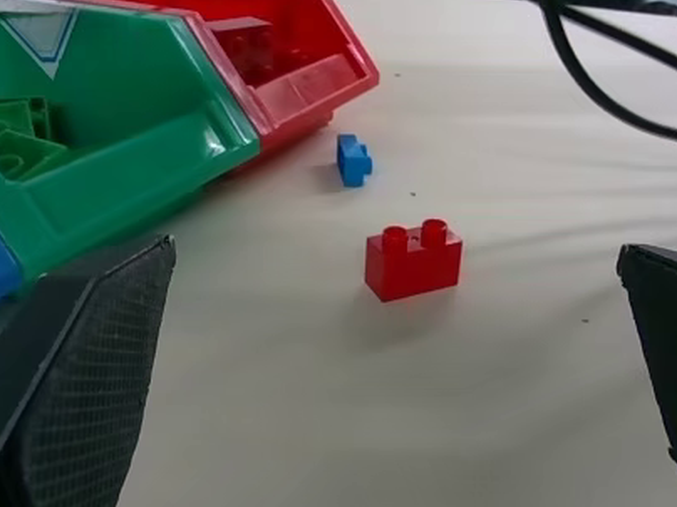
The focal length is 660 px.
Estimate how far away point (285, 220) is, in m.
0.295
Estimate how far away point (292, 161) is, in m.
0.352
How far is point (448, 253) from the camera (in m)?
0.240
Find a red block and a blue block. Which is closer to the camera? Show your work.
Red block: pixel (411, 261), depth ≈ 23.6 cm
Blue block: pixel (351, 159), depth ≈ 31.9 cm
Compare the depths: 23.6 < 31.9
Closer to the camera: red block
